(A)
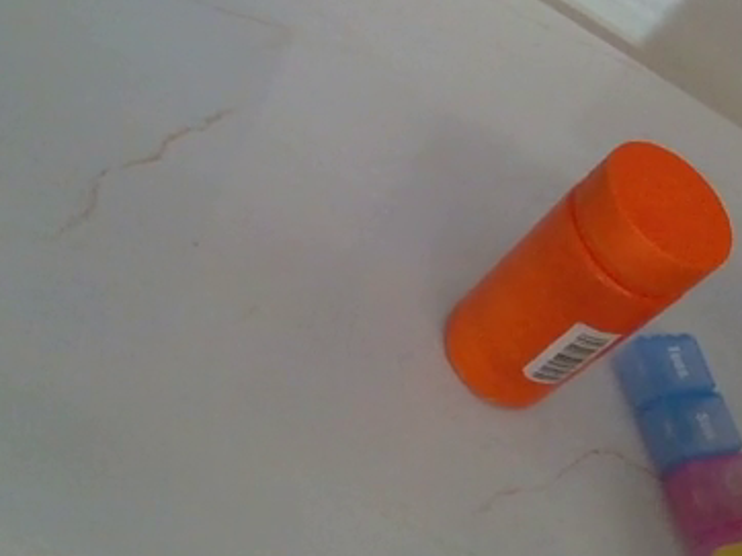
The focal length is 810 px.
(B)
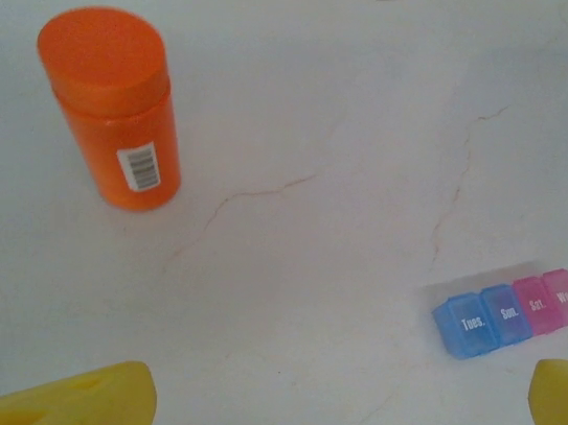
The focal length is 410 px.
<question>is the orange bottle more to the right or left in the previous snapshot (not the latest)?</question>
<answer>right</answer>
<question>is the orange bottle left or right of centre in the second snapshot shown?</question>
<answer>left</answer>
